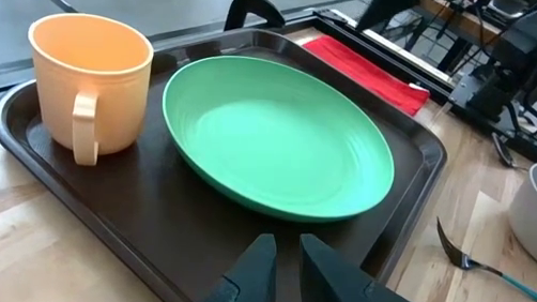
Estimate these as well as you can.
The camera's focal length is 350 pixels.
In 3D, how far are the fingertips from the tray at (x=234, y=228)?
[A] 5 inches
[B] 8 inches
B
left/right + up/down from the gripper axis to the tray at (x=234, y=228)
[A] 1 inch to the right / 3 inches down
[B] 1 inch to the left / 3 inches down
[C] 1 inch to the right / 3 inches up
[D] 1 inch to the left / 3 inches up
B
